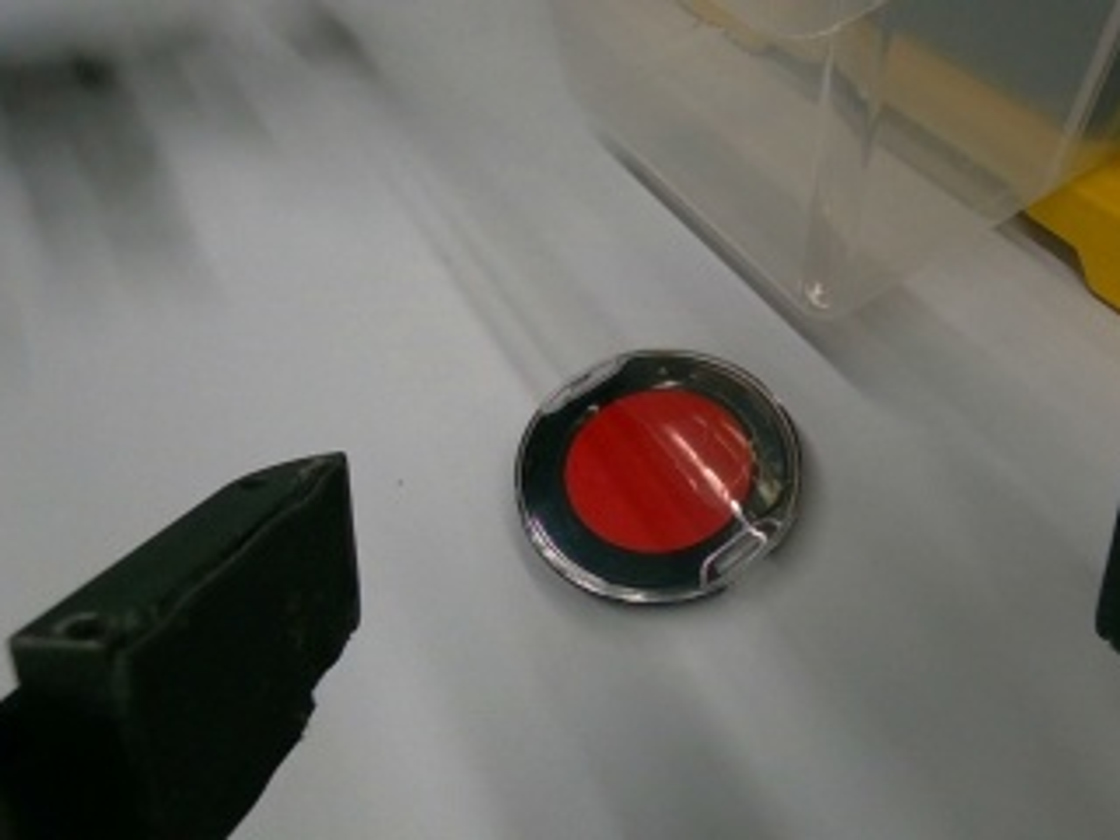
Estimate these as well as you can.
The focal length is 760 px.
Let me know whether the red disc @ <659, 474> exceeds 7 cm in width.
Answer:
no
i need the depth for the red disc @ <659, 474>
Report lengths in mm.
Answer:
163 mm
